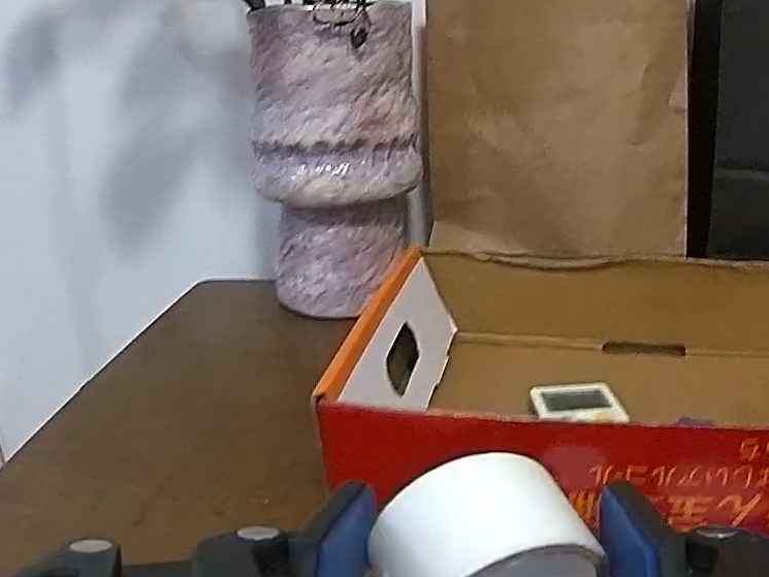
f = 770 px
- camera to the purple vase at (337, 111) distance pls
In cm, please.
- roughly 52.2 cm
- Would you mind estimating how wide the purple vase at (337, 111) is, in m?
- roughly 0.125 m
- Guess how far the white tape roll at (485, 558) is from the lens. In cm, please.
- roughly 12.7 cm
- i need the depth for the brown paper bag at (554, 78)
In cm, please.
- roughly 56.5 cm
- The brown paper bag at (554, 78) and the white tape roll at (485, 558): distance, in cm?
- roughly 49.2 cm
